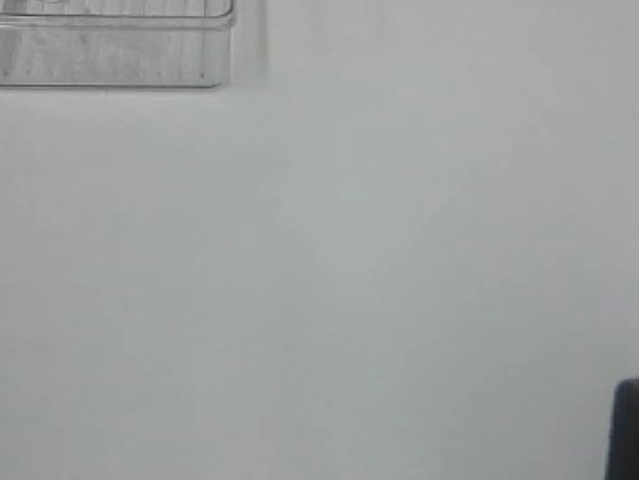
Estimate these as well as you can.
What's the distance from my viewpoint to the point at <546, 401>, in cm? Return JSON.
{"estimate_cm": 36.4}
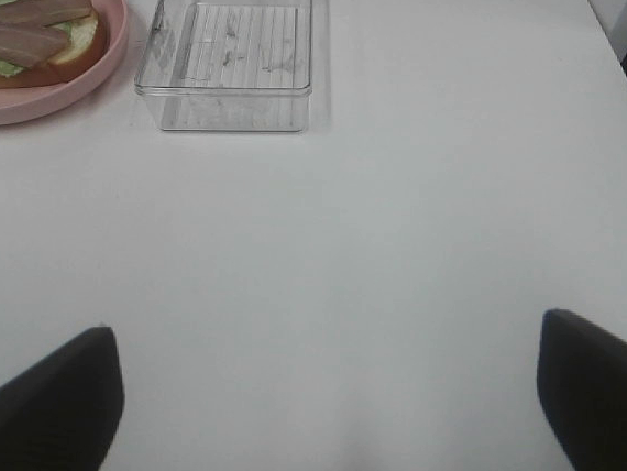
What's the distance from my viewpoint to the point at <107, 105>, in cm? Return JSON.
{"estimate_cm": 46.2}
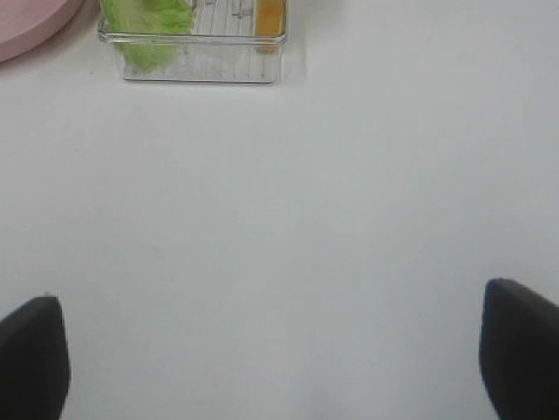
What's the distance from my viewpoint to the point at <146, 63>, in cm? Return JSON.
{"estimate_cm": 43.1}
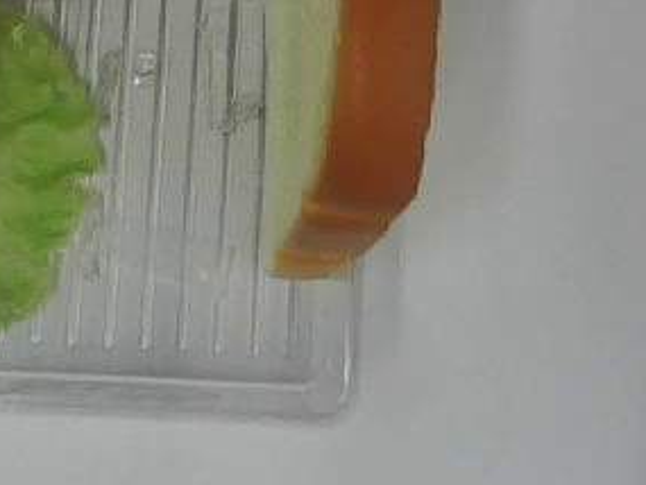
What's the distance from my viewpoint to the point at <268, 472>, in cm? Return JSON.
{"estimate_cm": 33.8}
